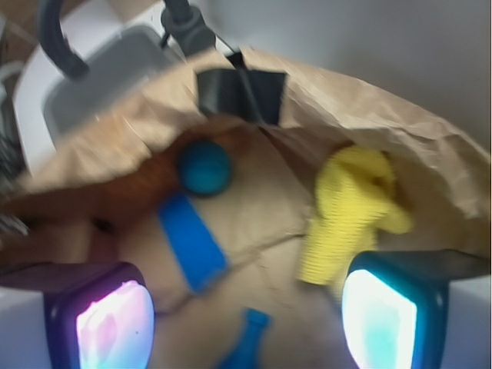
The width across the blue ball at column 205, row 167 works out to 0.039 m.
The blue ball at column 205, row 167 appears at a camera distance of 0.176 m.
